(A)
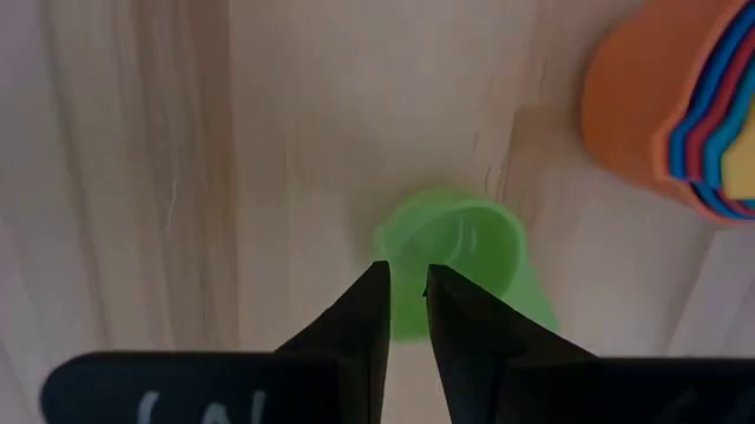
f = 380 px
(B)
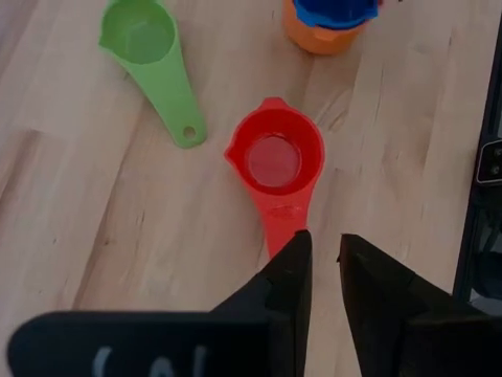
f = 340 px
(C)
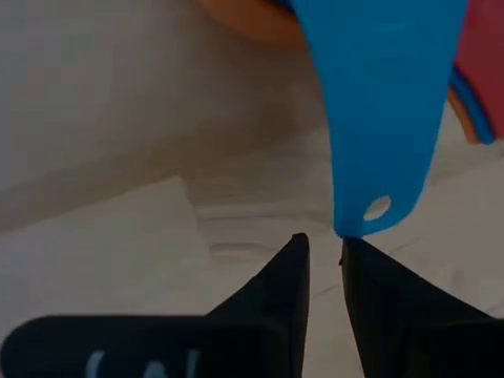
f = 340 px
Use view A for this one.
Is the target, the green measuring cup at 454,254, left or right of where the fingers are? right
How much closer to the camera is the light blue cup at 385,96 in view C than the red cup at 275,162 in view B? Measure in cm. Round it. 23 centimetres
